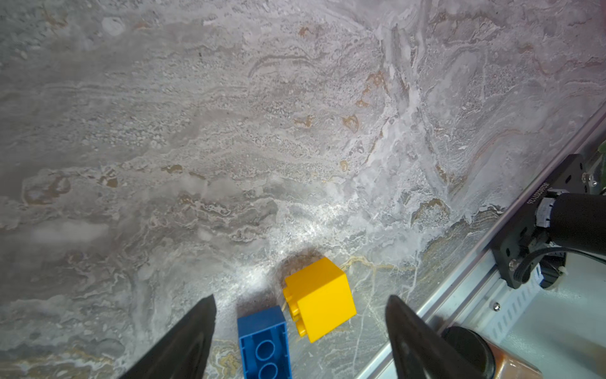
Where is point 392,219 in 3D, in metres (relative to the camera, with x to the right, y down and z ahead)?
(0.086, 0.029, 0.201)

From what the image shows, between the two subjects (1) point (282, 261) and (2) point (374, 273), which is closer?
(1) point (282, 261)

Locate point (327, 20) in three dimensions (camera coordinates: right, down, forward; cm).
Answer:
(2.1, -12.2, 16.8)

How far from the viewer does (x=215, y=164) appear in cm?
14.7

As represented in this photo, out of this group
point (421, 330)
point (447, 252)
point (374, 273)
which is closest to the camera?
point (421, 330)

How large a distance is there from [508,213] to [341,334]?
0.249 m

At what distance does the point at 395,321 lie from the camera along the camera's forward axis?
0.282ft

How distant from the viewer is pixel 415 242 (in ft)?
0.698

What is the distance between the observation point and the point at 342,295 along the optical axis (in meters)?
0.150

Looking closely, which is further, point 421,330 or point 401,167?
point 401,167

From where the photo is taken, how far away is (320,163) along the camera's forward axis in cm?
17.3

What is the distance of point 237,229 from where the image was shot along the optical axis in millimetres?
154

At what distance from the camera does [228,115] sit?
148 mm

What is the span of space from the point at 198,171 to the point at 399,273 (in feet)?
0.651

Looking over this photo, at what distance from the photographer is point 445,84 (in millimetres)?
214

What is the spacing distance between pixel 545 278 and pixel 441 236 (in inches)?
8.44

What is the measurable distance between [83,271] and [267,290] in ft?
0.371

